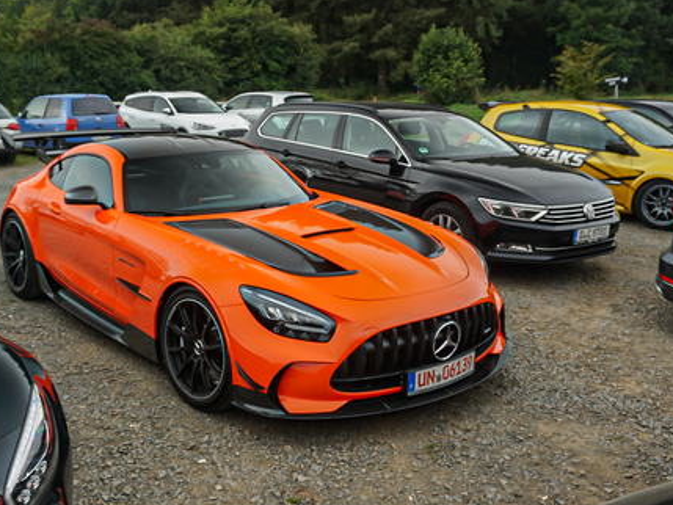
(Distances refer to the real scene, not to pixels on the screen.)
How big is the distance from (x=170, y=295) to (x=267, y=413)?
0.95 m

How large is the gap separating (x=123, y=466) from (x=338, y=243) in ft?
5.66

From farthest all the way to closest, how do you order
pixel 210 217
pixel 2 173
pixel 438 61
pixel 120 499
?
pixel 438 61, pixel 2 173, pixel 210 217, pixel 120 499

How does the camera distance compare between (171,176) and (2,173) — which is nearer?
(171,176)

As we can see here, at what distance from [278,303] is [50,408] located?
4.21 ft

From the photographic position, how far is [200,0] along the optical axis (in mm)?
53297

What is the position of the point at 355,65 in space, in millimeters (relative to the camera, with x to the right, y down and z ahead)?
(1391, -14034, 50894)

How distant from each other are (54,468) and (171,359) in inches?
66.0

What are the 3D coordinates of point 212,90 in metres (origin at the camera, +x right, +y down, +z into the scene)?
(-5.96, -7.81, 32.20)

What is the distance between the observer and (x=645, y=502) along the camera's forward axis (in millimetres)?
1546

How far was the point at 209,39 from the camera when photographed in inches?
1355

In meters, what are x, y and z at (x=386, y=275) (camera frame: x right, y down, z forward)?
(0.27, 0.12, 3.81)

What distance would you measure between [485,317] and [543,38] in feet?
194

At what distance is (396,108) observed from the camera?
7.86m

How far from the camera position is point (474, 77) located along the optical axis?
3477 cm

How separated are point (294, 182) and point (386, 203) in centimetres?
215

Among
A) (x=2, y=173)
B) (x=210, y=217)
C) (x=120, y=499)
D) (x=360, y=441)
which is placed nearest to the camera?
(x=120, y=499)

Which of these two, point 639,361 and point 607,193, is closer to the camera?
point 639,361

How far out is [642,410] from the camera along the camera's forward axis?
416 cm

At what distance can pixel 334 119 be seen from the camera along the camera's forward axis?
788 cm

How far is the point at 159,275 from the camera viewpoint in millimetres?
3942

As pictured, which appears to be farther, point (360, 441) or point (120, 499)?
point (360, 441)

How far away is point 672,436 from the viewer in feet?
12.6
